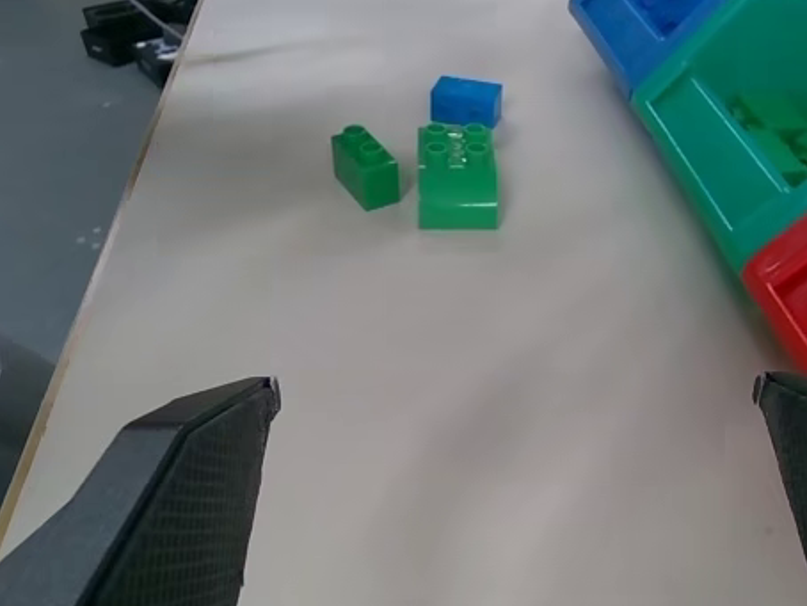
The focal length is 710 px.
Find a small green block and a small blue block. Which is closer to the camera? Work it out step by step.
Small green block: at (365, 167), depth ≈ 27.0 cm
Small blue block: at (459, 102), depth ≈ 32.5 cm
Comparison: 27.0 < 32.5
Closer to the camera: small green block
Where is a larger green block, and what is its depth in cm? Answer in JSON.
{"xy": [749, 150], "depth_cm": 24.1}
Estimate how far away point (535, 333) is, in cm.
23.2
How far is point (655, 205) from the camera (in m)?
0.289
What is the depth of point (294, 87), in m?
0.351
